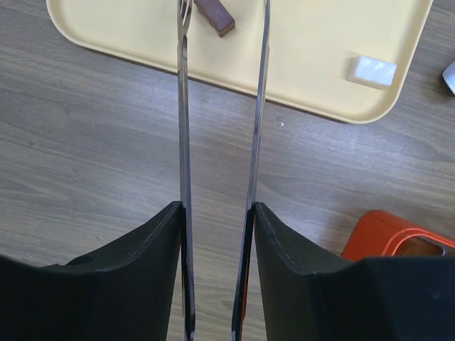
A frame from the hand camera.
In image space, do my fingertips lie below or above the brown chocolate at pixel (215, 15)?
below
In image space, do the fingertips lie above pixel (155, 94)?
no
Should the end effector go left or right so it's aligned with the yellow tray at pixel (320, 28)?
right
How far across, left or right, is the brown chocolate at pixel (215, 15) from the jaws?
left by 0.2 inches
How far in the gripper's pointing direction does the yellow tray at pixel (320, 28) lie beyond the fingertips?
about 6.8 inches
